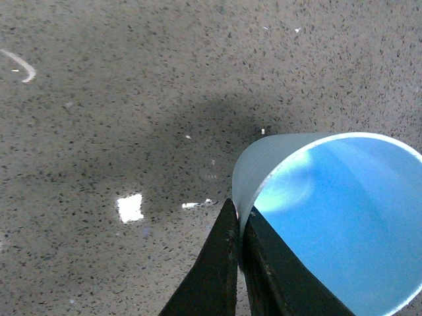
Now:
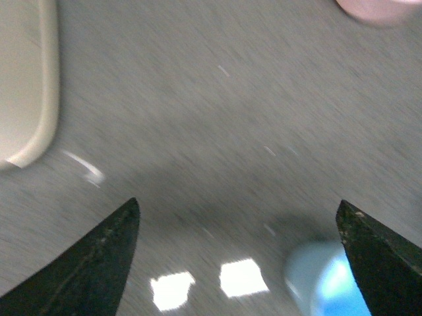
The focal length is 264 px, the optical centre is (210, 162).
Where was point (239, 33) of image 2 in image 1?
out of view
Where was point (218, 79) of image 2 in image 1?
out of view
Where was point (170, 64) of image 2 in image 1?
out of view
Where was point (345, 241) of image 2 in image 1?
on the gripper
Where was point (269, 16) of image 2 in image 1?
out of view
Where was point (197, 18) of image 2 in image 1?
out of view
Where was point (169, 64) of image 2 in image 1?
out of view
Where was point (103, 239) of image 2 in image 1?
on the gripper
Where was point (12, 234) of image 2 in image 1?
out of view
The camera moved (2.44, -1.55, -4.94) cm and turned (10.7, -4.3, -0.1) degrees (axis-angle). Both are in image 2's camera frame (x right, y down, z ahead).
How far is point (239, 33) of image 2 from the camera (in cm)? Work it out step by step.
Same point in image 1: out of view, so can't triangulate
Depth ≈ 25.7 cm
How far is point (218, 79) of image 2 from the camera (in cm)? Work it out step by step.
Same point in image 1: out of view, so can't triangulate
Depth ≈ 24.9 cm
